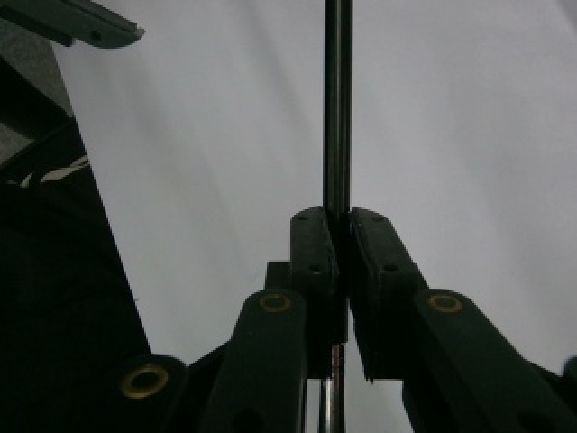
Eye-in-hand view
Operator: Along the viewing direction, how far away is the thin black rod at 338,100 in centimeters?
Robot: about 8.5 cm
Operator: Of the point at 532,154 and the point at 332,262, which one is farther from the camera?
Robot: the point at 532,154
Operator: So is the point at 503,156 further from the camera than 40 cm, would you say? Reply YES or NO.
Robot: NO
